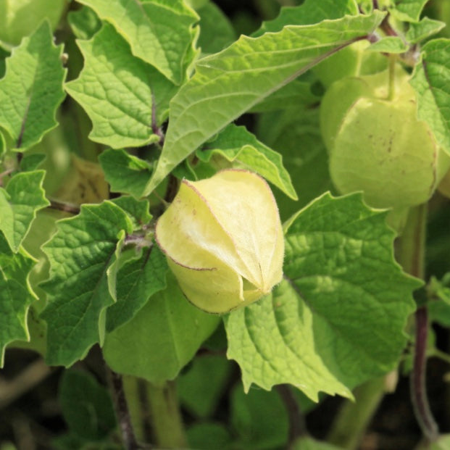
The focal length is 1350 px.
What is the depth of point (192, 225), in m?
0.273
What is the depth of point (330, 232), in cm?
30.6
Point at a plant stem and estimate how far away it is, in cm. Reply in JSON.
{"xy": [421, 317], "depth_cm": 34.6}
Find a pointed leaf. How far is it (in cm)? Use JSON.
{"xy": [248, 80], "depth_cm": 28.5}
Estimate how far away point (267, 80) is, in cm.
28.8
